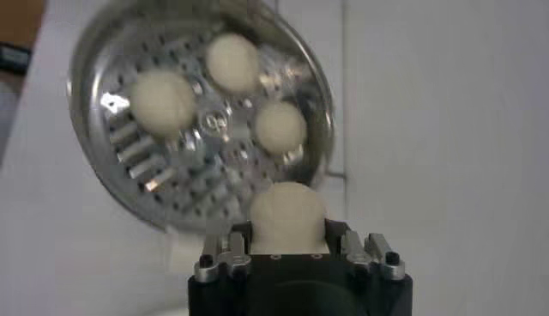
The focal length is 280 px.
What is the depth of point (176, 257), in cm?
28.0
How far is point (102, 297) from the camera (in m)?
0.408
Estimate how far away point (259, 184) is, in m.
0.398
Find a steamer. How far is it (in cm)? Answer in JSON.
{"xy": [111, 162], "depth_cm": 31.3}
